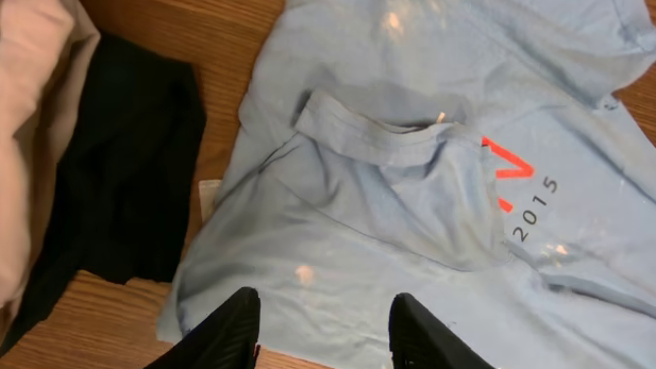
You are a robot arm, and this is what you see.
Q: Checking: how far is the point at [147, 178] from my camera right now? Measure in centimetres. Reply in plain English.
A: 24.5 cm or so.
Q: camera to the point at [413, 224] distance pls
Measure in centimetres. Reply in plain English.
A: Somewhere near 28.5 cm.
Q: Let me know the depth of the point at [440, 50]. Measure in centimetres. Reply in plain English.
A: Depth: 26.4 cm.
